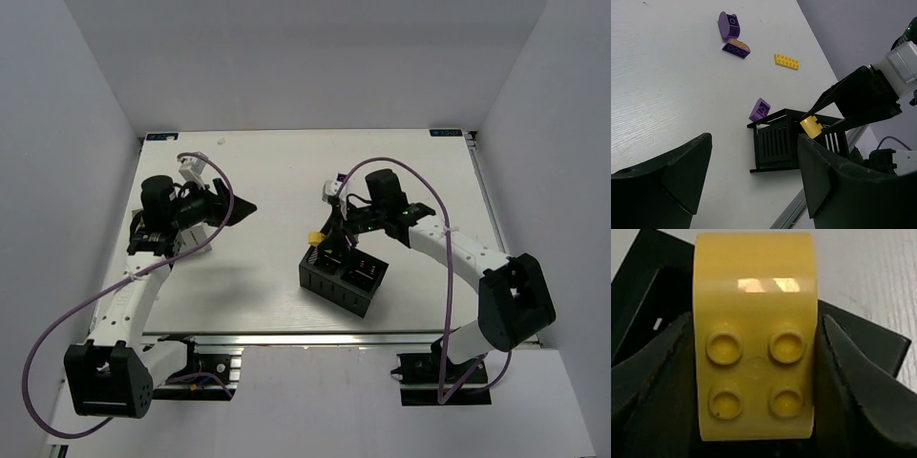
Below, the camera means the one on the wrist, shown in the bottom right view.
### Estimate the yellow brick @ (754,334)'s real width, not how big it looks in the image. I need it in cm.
Around 3 cm

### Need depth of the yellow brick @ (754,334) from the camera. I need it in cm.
Around 13 cm

